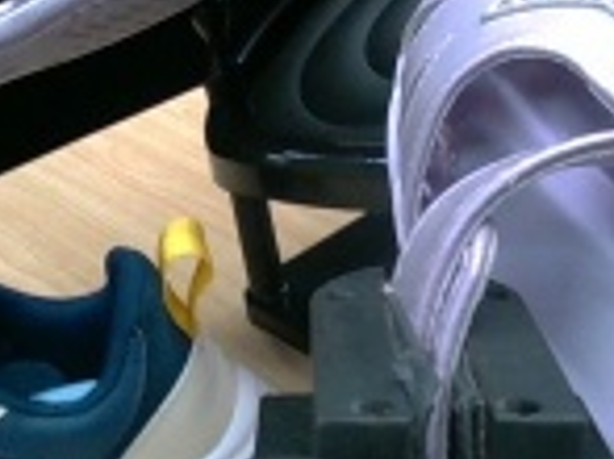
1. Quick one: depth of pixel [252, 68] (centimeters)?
The depth is 38.3 cm.
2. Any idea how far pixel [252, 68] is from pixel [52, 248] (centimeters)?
About 19.5 cm apart.
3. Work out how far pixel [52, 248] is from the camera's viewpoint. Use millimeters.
Somewhere near 516 mm.
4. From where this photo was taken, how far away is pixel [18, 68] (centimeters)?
Roughly 29.2 cm.
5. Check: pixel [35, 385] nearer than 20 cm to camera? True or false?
False
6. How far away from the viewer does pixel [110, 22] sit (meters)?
Estimated at 0.289 m.
